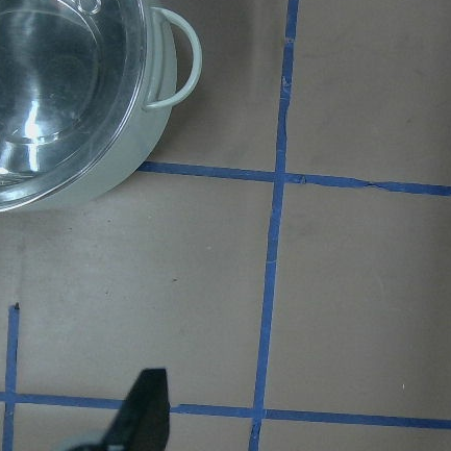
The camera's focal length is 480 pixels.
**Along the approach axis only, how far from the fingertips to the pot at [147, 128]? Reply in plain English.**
The remaining forward travel before the fingers are even with the pot at [147, 128] is 23.4 centimetres.

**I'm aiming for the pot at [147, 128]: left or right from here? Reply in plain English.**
To reach the pot at [147, 128], the hand has to go left.

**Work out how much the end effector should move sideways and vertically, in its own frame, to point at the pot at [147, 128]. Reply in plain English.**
In the end effector's frame, pointing the fingers straight at the pot at [147, 128] calls for a shift of 11.4 centimetres left and 9.5 centimetres up.

